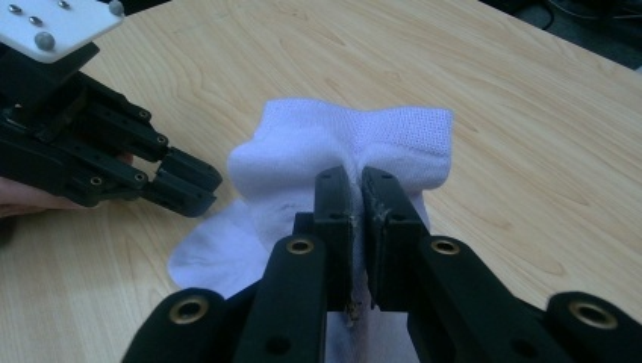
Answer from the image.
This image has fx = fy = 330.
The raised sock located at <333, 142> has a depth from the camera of 0.107 meters.
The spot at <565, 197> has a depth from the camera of 0.250 meters.
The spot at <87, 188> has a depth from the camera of 0.181 meters.
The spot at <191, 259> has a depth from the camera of 0.223 meters.
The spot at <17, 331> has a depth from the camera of 0.205 meters.
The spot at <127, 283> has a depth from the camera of 0.221 meters.
